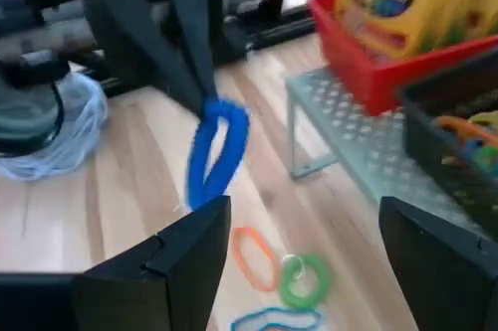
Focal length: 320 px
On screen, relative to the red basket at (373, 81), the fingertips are lower.
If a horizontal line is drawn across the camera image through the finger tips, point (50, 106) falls above it.
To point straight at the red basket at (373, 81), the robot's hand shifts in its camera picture up.
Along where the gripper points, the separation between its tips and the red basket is 125 millimetres.
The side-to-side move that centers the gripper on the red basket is 54 millimetres to the right.
